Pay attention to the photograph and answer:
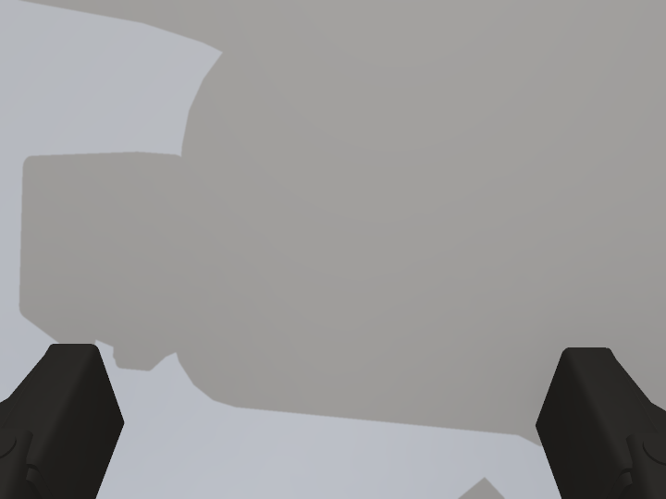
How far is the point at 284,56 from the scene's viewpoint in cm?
10.7

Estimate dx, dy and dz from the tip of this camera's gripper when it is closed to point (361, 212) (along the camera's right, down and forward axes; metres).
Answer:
(0.006, -0.033, 0.009)

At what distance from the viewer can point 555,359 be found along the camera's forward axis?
10.8cm

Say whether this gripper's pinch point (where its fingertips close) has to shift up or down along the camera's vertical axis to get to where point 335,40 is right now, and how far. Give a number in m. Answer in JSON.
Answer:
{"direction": "up", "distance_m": 0.068}

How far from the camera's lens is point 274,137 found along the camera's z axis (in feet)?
0.36

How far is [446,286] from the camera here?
0.11 metres

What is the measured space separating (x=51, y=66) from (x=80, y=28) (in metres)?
0.01

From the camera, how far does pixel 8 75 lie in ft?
0.36

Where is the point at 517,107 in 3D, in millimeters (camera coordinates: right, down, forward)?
(36, -28, 104)

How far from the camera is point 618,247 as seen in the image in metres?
0.10

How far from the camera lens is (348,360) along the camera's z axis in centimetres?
11.2

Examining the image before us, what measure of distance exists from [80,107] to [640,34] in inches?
4.42

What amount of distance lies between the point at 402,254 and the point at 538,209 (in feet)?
0.09

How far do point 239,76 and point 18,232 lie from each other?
0.192 ft

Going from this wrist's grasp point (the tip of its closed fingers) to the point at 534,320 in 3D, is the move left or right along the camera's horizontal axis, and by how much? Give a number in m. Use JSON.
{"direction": "right", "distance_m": 0.041}

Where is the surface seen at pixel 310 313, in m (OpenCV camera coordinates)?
(-0.005, 0.013, 0.111)

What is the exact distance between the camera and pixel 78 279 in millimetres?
114

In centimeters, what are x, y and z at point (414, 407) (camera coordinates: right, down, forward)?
(1.7, 3.3, 11.2)

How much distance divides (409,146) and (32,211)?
0.08 metres

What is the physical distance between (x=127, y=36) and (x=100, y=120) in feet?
0.06

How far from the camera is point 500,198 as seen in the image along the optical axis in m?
0.11

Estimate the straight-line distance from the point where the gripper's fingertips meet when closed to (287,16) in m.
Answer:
0.07
